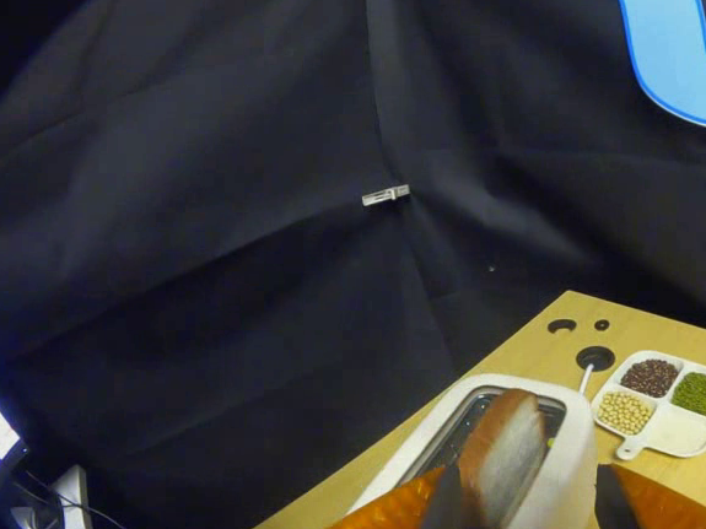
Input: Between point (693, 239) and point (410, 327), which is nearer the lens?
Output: Point (693, 239)
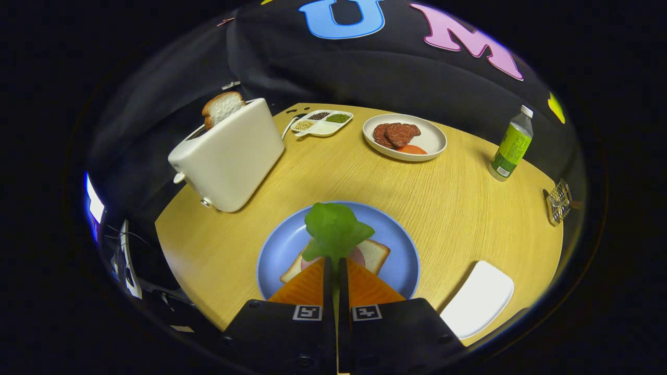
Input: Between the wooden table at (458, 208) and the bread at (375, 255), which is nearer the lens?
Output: The bread
